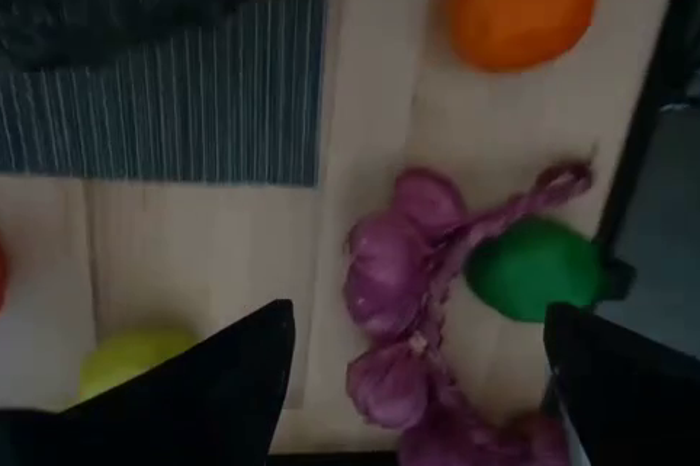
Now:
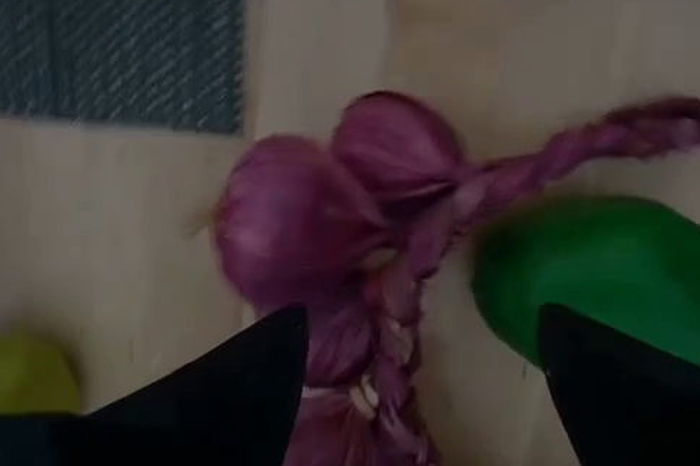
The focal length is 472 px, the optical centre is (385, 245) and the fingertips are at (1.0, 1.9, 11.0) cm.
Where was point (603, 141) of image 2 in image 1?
[538, 202]
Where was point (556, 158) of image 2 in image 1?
[516, 212]
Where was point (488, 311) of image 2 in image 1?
[477, 287]
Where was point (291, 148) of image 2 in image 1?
[393, 225]
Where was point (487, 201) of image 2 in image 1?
[484, 237]
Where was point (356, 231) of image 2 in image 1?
[423, 262]
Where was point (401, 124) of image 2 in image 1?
[433, 193]
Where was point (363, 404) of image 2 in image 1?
[418, 346]
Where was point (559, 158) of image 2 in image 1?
[518, 212]
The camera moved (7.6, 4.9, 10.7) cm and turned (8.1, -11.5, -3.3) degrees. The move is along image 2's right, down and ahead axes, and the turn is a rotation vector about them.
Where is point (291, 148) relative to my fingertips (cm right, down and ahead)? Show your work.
Same point in image 1: (393, 225)
Lens distortion: small
Without the rotation = (393, 225) rotated by (-8.1, 11.5, 3.3) degrees = (489, 296)
Parallax in x = 489 - 291 = 198 px
Pixels from centre = 489 - 385 = 104 px
Depth = (focal length * move right - pixels from centre * move ahead) / parallax = (472 * 7.6 - 104 * 10.7) / 198 = (3587.2 - 1112.8) / 198 = 2474.4 / 198 = 12.5 cm
Right of the camera = (x - centre x) * depth / focal length = (291 - 385) * 12.5 / 472 = -2.5 cm
Down from the camera = (y - centre y) * depth / focal length = (148 - 245) * 12.5 / 472 = -2.6 cm
From the fingertips = (right, down, depth) - fingertips = (-2.5, -2.6, 12.5) - (1.0, 1.9, 11.0) = (-3.5, -4.5, 1.5) cm
Between the fingers? no
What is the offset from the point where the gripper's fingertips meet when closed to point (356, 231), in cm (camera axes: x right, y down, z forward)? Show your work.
Same point in image 1: (423, 262)
Lens distortion: small
Without the rotation = (423, 262) rotated by (-8.1, 11.5, 3.3) degrees = (520, 337)
Parallax in x = 520 - 356 = 164 px
Pixels from centre = 520 - 385 = 135 px
Depth = (focal length * move right - pixels from centre * move ahead) / parallax = (472 * 7.6 - 135 * 10.7) / 164 = (3587.2 - 1444.5) / 164 = 2142.7 / 164 = 13.1 cm
Right of the camera = (x - centre x) * depth / focal length = (356 - 385) * 13.1 / 472 = -0.8 cm
Down from the camera = (y - centre y) * depth / focal length = (231 - 245) * 13.1 / 472 = -0.4 cm
From the fingertips = (right, down, depth) - fingertips = (-0.8, -0.4, 13.1) - (1.0, 1.9, 11.0) = (-1.8, -2.3, 2.1) cm
Between the fingers? no
